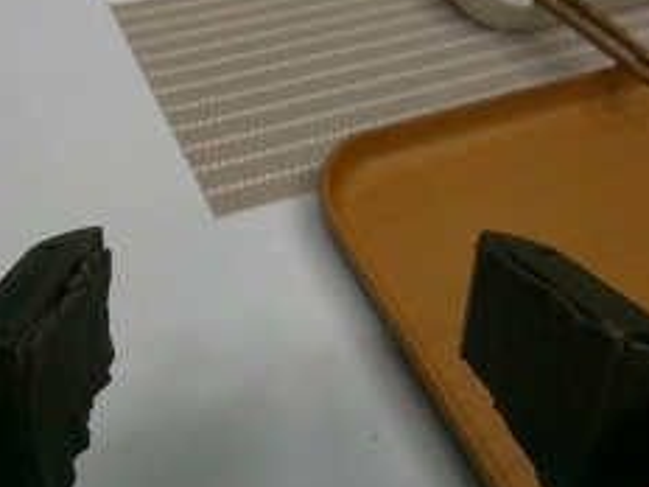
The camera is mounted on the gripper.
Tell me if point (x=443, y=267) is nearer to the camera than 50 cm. yes
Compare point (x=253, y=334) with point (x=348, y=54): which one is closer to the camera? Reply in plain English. Between point (x=253, y=334) and point (x=348, y=54), the one that comes first in depth is point (x=253, y=334).
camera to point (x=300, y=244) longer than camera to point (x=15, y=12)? no
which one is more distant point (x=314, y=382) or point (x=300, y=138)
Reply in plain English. Between point (x=314, y=382) and point (x=300, y=138), the object deeper in the scene is point (x=300, y=138).
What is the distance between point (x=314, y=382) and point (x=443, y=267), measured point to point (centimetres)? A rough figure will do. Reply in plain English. As the crow flies, point (x=314, y=382) to point (x=443, y=267) is 6 cm.
